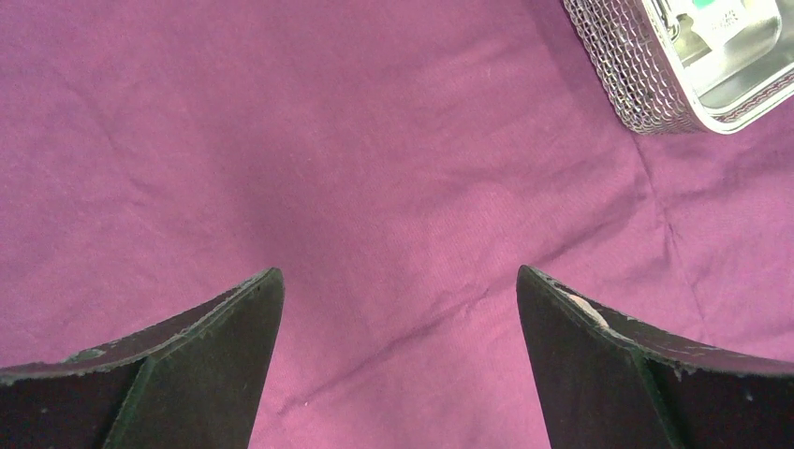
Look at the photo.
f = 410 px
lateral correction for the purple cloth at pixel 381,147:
Left.
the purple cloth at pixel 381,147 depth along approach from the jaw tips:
12.7 cm.
